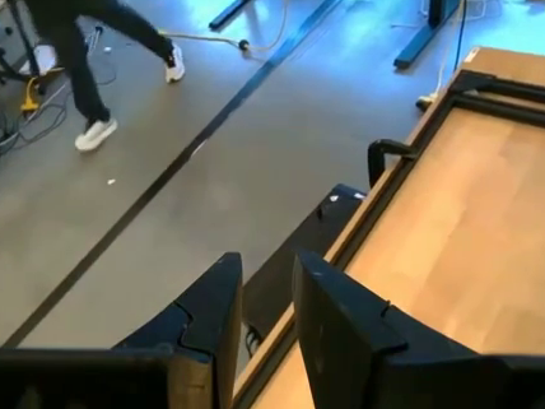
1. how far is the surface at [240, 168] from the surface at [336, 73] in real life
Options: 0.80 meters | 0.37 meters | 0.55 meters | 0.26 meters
0.80 meters
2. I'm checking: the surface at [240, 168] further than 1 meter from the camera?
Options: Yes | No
Yes
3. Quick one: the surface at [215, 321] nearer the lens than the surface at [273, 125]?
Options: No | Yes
Yes
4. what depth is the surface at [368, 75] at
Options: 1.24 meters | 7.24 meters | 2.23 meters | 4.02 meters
2.23 meters
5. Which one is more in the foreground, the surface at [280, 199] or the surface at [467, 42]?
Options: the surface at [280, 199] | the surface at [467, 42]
the surface at [280, 199]
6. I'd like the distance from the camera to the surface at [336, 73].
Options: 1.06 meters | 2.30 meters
2.30 meters
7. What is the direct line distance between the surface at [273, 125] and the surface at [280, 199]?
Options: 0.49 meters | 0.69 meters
0.49 meters
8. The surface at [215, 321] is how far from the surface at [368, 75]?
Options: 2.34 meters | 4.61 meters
2.34 meters
